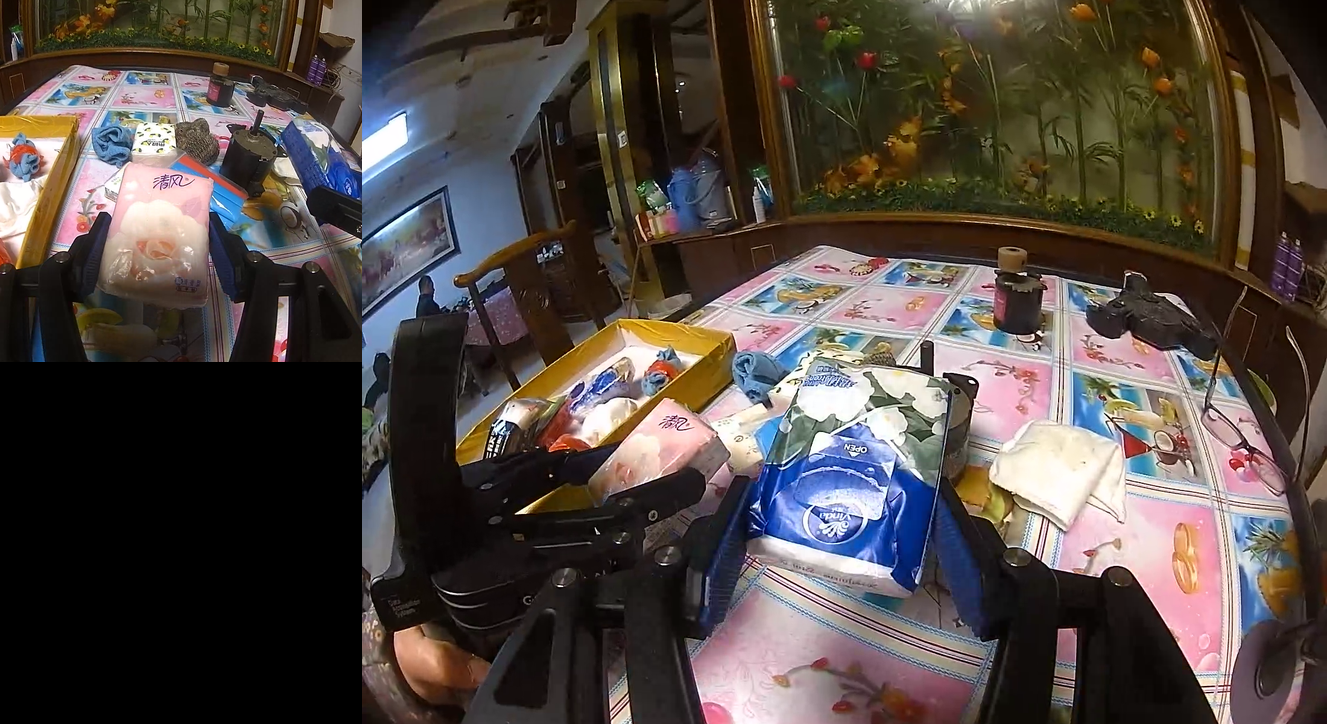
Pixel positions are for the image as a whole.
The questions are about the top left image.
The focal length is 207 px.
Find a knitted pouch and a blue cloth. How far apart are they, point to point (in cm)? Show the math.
Knitted pouch: at (198, 141), depth ≈ 23.8 cm
Blue cloth: at (112, 144), depth ≈ 23.7 cm
Offset across the image ≈ 10.0 cm
Depth offset = 23.8 − 23.7 = 0.1 cm
Distance = √(offset across the image² + depth offset²) = √(10.0² + 0.1²) = 10.0 cm
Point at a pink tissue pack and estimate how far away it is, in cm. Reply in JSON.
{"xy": [159, 234], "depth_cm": 10.0}
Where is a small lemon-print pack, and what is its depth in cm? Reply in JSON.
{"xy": [154, 141], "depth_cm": 25.3}
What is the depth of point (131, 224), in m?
0.101
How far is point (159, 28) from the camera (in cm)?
114.0
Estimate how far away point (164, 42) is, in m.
1.176
